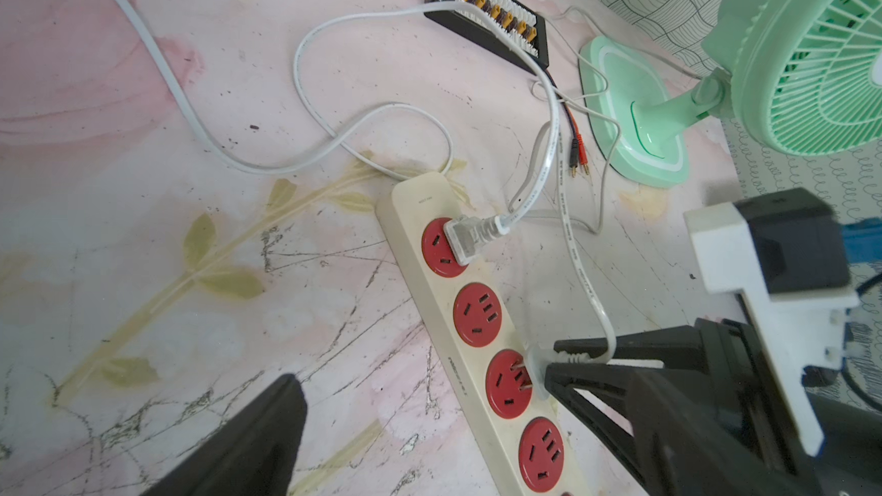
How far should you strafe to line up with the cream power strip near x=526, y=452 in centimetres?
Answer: 3.6 cm right
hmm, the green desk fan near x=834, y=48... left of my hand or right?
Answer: right
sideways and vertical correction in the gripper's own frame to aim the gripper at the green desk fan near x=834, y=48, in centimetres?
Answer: 28.1 cm right; 6.6 cm up
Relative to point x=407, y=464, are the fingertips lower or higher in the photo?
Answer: higher
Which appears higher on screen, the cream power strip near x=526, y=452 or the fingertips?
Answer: the fingertips
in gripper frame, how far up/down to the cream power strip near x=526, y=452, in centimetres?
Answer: 13.6 cm down
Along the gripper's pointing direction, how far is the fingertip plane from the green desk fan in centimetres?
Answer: 21.8 cm
